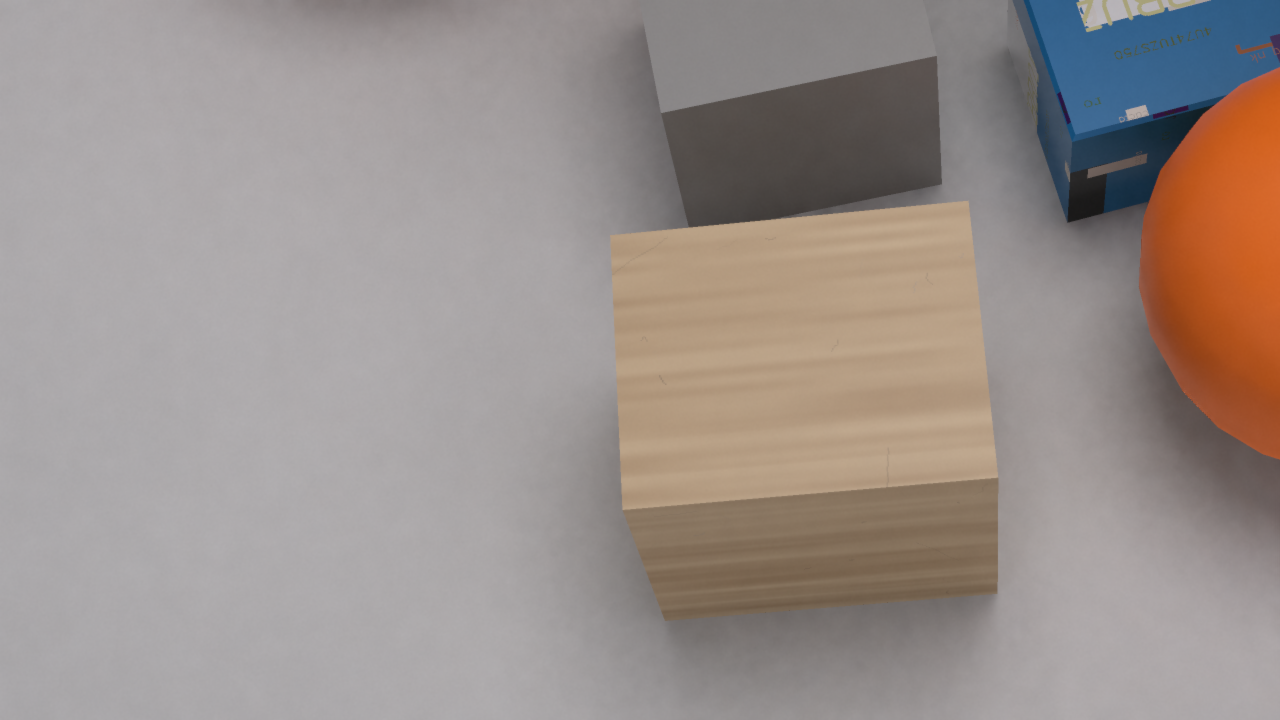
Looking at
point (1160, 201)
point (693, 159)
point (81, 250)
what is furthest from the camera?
point (81, 250)

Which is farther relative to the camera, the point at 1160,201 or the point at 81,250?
the point at 81,250

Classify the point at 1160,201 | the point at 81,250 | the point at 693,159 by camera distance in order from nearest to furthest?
the point at 1160,201 → the point at 693,159 → the point at 81,250

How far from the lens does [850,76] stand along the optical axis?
43.9 centimetres

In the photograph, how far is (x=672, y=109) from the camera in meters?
0.44

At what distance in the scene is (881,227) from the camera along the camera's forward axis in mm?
415

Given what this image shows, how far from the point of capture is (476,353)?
47.9cm

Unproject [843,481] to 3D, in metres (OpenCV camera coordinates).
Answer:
(0.031, 0.019, 0.399)

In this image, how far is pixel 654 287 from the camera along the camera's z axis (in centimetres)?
41.6

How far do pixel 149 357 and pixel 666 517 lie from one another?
12.9 cm

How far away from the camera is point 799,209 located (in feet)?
1.58

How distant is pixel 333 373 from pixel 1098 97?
0.15 m

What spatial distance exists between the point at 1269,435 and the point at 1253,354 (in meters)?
0.02

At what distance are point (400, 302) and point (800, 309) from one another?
102 millimetres

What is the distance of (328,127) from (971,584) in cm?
15.6

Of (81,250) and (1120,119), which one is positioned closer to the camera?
(1120,119)

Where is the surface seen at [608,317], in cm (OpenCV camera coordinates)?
(-0.6, -0.8, 47.9)

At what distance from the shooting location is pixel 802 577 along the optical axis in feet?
1.43

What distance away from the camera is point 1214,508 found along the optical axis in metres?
0.45

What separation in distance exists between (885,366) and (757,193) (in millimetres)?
75

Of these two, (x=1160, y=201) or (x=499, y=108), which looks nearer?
(x=1160, y=201)

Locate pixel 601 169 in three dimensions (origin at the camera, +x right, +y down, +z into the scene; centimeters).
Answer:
(-0.7, -3.6, 49.1)

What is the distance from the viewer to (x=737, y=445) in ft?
1.32
